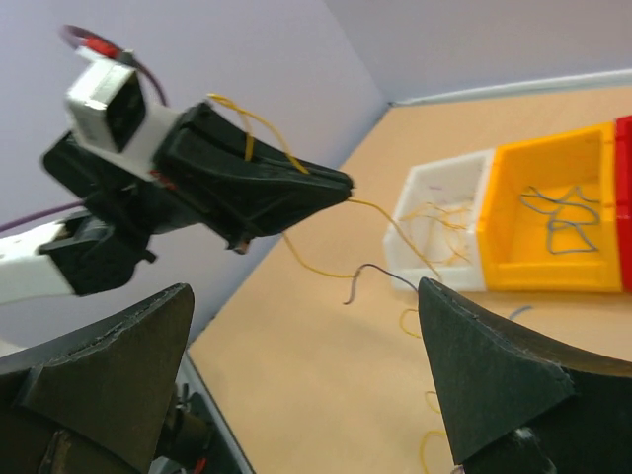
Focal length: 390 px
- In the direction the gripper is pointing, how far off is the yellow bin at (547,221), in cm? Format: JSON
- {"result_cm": 22.8}
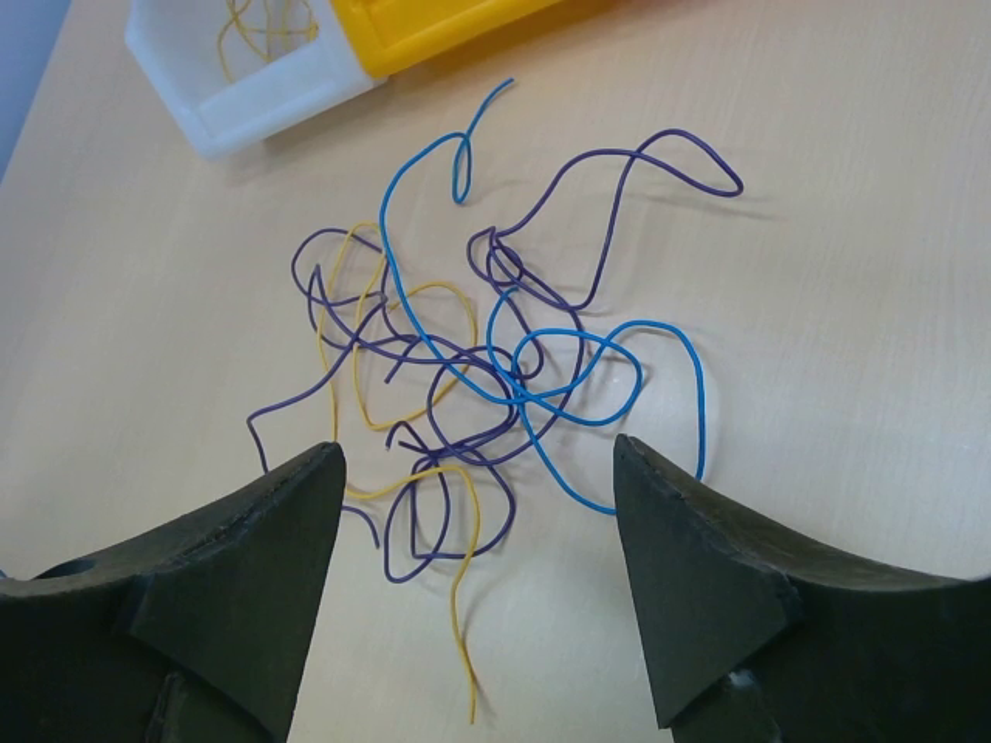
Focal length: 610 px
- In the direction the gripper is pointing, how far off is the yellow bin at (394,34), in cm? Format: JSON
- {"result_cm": 20.5}
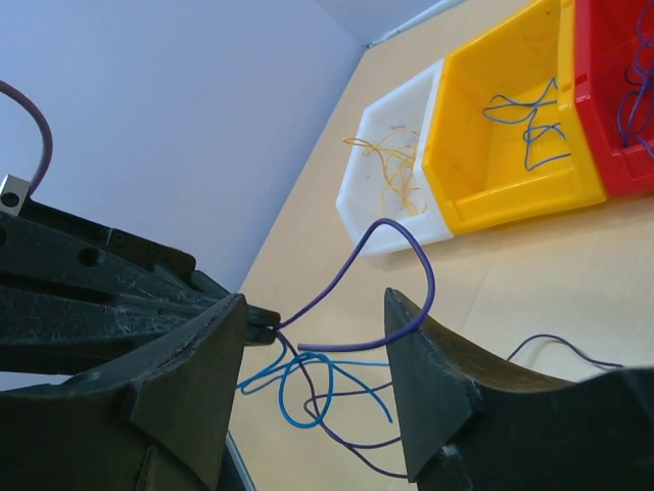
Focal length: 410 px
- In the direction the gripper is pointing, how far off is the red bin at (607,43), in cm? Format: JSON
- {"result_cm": 20.4}
